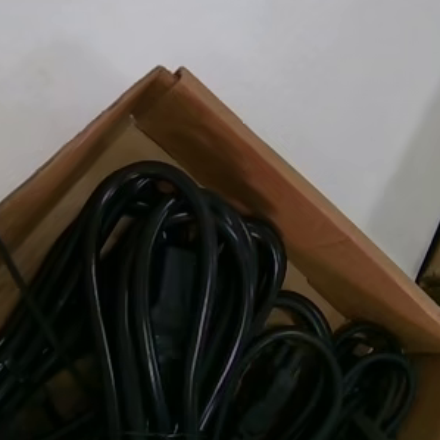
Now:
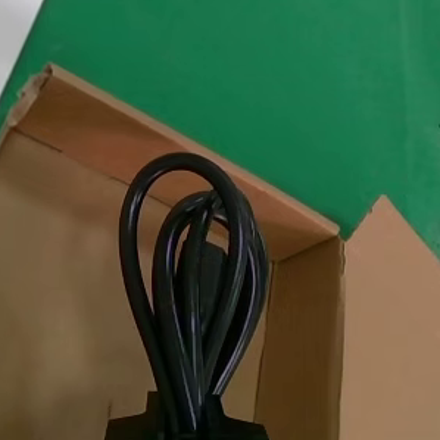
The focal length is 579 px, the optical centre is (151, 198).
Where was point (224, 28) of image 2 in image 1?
out of view
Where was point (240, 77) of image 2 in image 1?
out of view
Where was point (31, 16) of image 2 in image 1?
out of view
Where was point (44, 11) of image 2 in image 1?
out of view
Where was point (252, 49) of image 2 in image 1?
out of view
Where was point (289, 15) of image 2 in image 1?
out of view
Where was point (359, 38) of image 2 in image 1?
out of view
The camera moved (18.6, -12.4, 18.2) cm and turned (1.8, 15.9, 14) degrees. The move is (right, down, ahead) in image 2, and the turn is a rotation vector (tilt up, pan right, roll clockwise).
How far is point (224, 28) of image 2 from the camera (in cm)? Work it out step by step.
In image 1: out of view, so can't triangulate
Estimated depth ≈ 39.9 cm
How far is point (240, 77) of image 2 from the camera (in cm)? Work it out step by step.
In image 1: out of view, so can't triangulate
Estimated depth ≈ 39.0 cm
